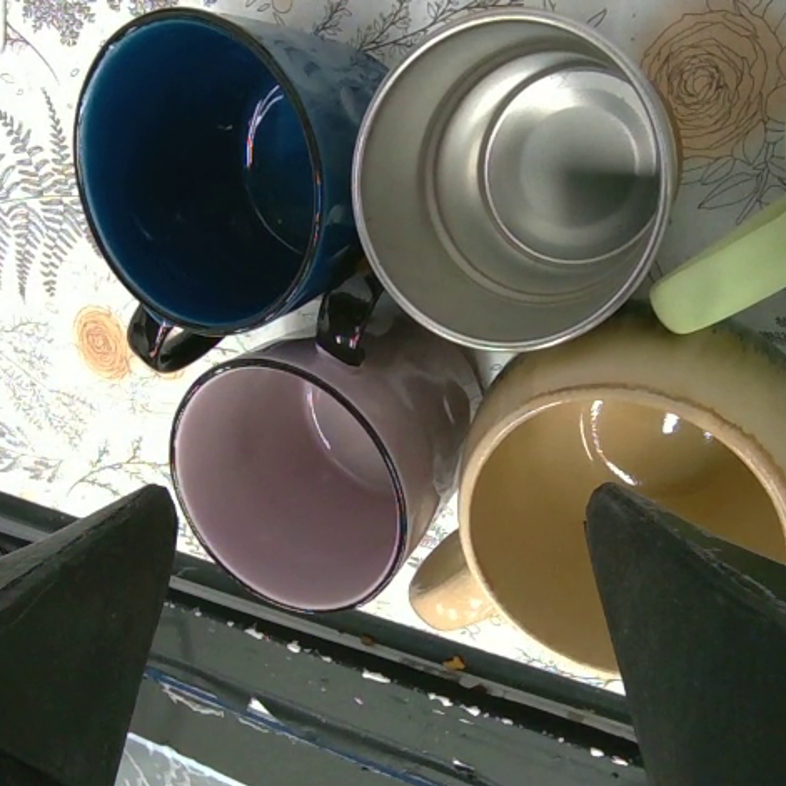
- depth at the mauve mug seen at x=316, y=441: 30.0 centimeters
- range the pale green handle seen at x=763, y=257 to the mauve mug seen at x=316, y=441: 19.1 centimeters
- the pale green handle seen at x=763, y=257 range from camera: 14.8 centimeters
- sensor-to-navy mug seen at x=222, y=104 distance: 25.4 centimeters
- breadth of the mauve mug seen at x=316, y=441: 8.4 centimeters
